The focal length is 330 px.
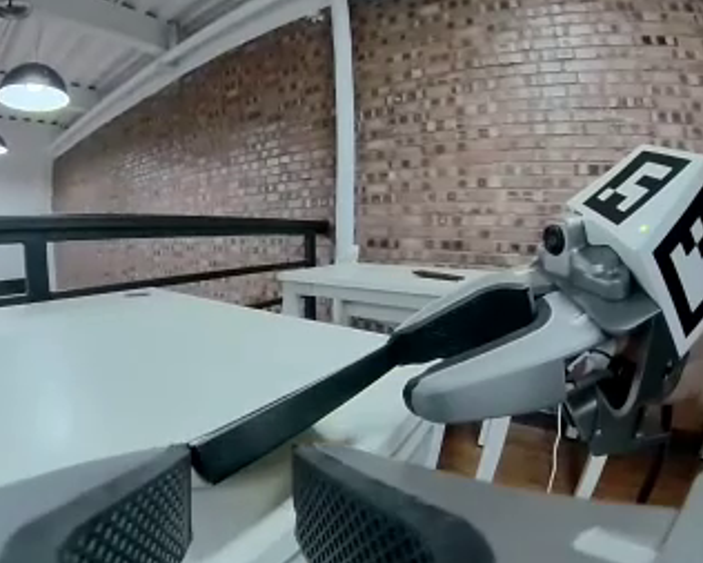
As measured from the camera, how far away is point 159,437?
0.654 feet

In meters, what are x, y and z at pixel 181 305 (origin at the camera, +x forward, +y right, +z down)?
(0.621, -0.342, 0.051)

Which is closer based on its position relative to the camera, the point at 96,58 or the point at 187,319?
the point at 187,319

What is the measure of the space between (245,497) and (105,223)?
0.954m

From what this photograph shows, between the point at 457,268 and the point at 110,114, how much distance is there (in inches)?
160.58

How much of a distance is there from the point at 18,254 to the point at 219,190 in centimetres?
417.3

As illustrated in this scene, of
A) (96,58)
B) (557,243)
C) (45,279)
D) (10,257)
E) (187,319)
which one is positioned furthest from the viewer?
(10,257)

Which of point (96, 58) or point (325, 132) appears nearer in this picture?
point (325, 132)

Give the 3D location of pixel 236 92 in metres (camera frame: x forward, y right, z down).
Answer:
(2.302, -0.810, -1.491)

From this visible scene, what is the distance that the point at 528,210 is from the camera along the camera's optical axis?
1.639 metres

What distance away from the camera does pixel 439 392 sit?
160mm

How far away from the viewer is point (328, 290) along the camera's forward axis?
1.125 m

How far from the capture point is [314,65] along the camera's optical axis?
2023 millimetres

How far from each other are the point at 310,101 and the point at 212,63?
3.717 feet

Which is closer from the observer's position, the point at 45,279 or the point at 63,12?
the point at 45,279

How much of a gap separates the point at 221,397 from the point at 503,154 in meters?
1.786

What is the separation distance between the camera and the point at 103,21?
185.3 cm

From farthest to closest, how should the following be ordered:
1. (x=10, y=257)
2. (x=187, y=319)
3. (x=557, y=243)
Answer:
(x=10, y=257) > (x=187, y=319) > (x=557, y=243)

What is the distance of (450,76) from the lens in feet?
5.539

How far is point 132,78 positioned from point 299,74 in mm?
1963

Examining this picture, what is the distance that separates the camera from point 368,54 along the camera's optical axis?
1.838 meters

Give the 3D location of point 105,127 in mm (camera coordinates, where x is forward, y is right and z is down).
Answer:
(3164, -2892, -1972)

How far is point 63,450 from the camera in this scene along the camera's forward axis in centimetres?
15.6
